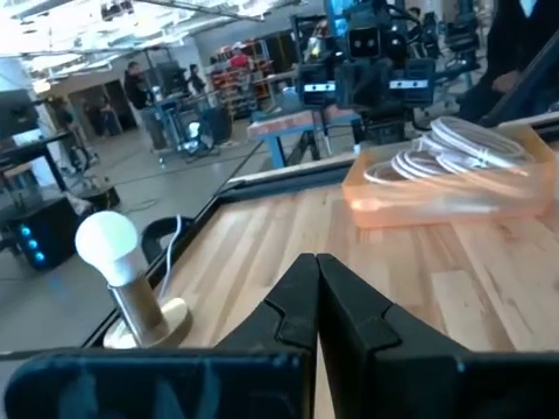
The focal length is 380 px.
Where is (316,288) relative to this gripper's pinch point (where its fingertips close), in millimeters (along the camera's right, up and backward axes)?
(-4, 3, 27)

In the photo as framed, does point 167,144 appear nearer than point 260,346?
No

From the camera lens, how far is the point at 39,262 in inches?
127.99

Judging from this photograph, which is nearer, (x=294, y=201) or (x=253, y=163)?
(x=294, y=201)

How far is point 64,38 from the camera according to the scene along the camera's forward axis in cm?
486.8

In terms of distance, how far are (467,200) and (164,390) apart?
19.61 inches

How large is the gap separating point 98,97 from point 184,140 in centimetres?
123.5

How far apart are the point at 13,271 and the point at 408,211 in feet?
13.092

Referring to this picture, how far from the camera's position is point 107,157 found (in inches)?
201.41

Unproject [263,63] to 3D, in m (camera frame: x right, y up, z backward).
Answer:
(-0.207, 1.940, -5.021)

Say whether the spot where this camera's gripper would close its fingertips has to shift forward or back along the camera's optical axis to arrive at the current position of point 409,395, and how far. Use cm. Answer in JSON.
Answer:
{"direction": "back", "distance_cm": 6.2}

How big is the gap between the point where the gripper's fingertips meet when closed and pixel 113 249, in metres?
0.318

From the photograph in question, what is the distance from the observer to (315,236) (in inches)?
21.83

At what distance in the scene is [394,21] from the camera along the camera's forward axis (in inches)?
20.82

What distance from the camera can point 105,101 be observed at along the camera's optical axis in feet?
16.775

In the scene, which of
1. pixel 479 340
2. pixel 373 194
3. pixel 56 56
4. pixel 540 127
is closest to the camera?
pixel 479 340

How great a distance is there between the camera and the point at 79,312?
8.108 ft

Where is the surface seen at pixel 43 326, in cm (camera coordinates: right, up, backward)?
(-151.4, -75.2, -241.7)

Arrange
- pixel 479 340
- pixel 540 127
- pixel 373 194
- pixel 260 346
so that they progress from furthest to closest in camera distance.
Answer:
pixel 540 127, pixel 373 194, pixel 479 340, pixel 260 346

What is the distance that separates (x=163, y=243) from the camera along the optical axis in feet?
2.069

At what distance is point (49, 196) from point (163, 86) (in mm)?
2287

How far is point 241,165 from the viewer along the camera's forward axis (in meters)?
4.432

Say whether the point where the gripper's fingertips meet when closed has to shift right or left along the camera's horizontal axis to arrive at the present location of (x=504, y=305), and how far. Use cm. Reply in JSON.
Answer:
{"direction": "right", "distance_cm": 18.9}

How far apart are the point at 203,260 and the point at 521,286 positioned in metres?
0.418

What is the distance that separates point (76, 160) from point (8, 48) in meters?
1.601

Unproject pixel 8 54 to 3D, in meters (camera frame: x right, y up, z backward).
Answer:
(-3.290, 1.890, -4.608)

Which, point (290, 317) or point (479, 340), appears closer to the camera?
point (290, 317)
